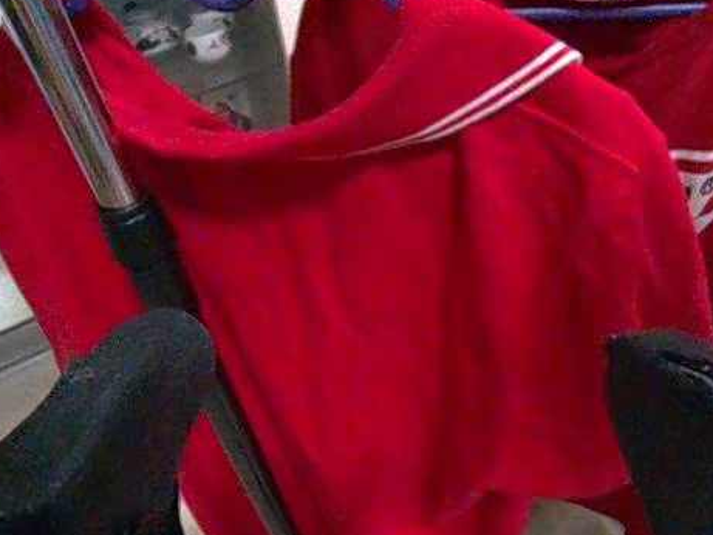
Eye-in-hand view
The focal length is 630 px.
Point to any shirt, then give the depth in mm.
395,282, 296mm
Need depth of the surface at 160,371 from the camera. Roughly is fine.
80mm, roughly.
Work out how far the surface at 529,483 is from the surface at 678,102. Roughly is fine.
Looks like 224mm.
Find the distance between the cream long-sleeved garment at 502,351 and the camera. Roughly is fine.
The camera can't see the cream long-sleeved garment from here.
